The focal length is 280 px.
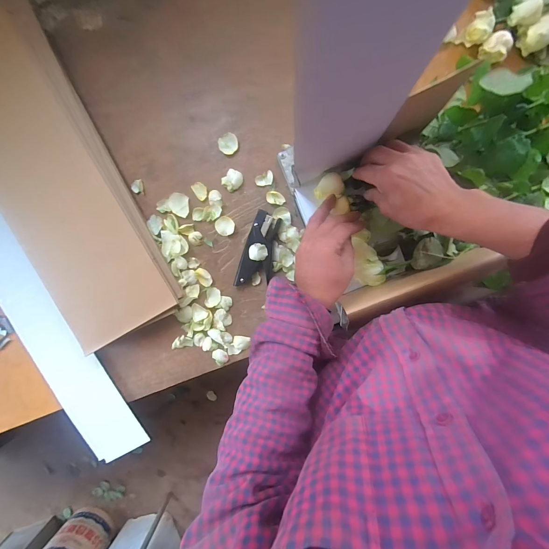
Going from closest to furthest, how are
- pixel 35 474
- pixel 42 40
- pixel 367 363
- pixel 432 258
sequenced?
1. pixel 367 363
2. pixel 432 258
3. pixel 42 40
4. pixel 35 474

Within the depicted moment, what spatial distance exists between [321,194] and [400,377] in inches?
10.35

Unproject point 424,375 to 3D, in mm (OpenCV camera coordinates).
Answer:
(134, 90, 249)

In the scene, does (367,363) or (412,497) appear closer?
(412,497)

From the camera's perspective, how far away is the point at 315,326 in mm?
329

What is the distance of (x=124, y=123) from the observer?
0.54 metres

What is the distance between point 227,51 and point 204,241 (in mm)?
354

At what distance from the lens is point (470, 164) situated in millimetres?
410

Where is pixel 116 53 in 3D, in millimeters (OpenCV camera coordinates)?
(-303, -423, 534)

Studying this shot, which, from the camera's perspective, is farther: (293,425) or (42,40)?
(42,40)

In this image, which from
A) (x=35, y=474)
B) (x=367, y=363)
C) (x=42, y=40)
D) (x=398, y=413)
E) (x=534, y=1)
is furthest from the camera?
(x=35, y=474)

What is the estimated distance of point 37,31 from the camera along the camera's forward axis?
508mm

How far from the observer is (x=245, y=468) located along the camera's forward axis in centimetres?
29.2

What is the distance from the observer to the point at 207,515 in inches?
10.71

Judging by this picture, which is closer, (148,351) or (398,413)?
(398,413)

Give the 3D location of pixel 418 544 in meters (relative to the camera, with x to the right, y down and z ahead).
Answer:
(0.076, 0.143, 0.148)

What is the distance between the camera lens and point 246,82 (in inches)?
20.62

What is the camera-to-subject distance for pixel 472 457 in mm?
169

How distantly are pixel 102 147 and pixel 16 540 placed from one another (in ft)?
5.99

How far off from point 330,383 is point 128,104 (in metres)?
0.61

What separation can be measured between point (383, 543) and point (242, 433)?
185mm

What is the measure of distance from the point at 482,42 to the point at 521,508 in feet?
2.02

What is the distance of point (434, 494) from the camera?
0.532ft
